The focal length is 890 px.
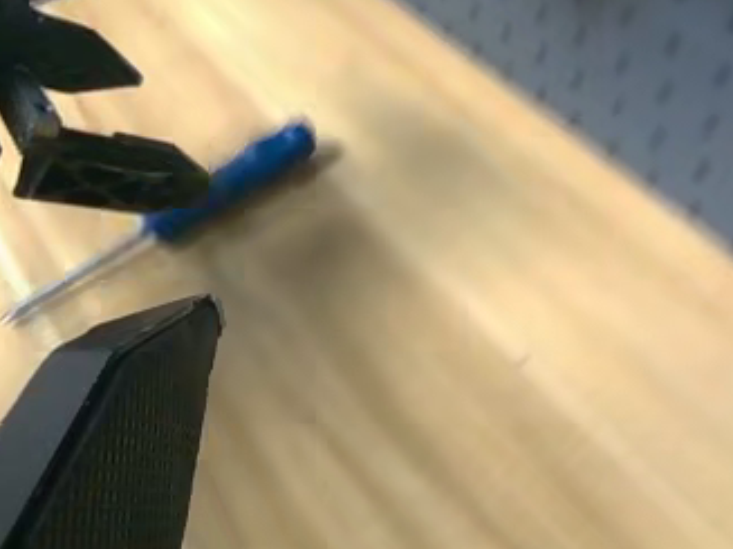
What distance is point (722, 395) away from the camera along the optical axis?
0.311 meters

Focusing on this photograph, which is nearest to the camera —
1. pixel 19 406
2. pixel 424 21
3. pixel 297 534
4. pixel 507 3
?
pixel 19 406

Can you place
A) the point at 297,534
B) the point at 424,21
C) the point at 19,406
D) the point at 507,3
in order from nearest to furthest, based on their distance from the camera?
the point at 19,406
the point at 297,534
the point at 507,3
the point at 424,21

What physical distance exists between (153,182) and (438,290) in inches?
4.64

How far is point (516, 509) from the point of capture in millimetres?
298

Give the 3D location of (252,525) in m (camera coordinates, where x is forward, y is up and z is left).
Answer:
(0.310, -0.086, 0.038)

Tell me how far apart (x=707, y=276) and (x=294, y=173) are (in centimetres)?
18.9

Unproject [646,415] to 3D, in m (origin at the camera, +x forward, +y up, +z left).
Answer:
(0.311, -0.051, -0.101)

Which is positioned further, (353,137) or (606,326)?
(353,137)

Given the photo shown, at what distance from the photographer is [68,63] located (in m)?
0.345

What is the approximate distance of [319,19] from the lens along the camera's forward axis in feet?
1.599

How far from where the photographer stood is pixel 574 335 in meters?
0.337

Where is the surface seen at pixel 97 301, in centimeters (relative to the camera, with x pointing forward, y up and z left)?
(38.4, -1.1, 11.2)

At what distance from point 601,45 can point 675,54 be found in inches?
1.61

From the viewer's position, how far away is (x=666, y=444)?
11.96 inches

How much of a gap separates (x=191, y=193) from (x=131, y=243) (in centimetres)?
6.4

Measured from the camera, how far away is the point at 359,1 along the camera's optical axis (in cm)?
49.3

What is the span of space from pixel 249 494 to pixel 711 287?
0.192 m

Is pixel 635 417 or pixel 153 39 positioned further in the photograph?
pixel 153 39

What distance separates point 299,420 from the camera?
1.088 feet

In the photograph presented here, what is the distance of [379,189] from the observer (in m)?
0.399

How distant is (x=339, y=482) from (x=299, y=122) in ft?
0.581
